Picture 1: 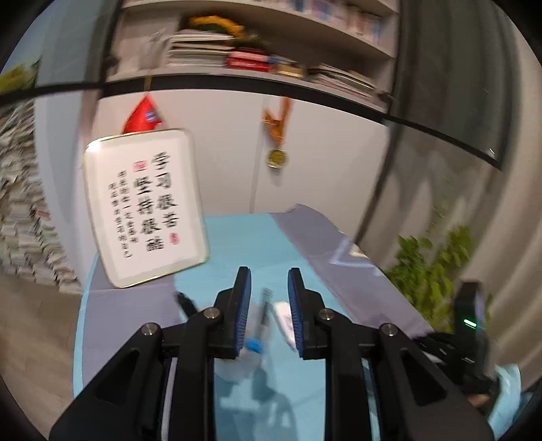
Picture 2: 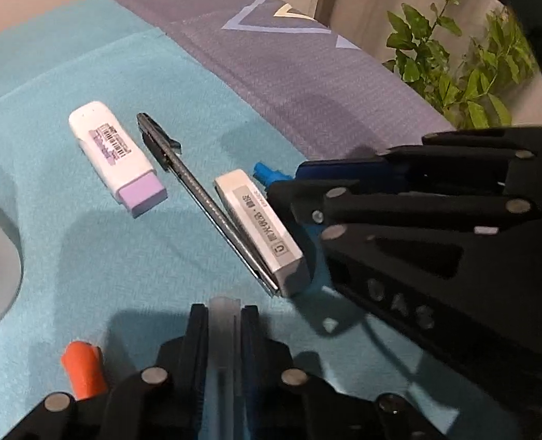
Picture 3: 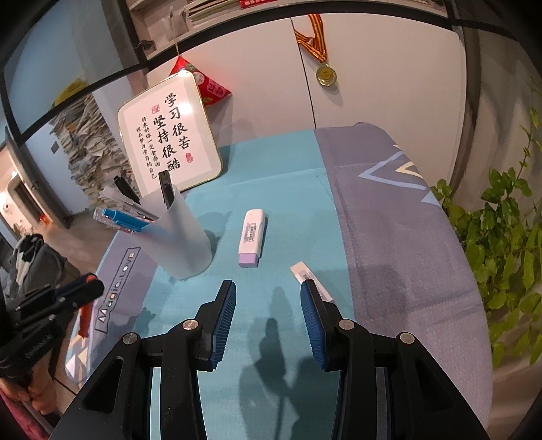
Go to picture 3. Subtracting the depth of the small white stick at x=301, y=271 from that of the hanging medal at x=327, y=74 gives 22.8 cm.
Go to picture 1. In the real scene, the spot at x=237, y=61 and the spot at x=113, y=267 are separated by 58.7 cm, point to point.
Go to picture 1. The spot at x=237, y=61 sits 45.7 cm from the camera.
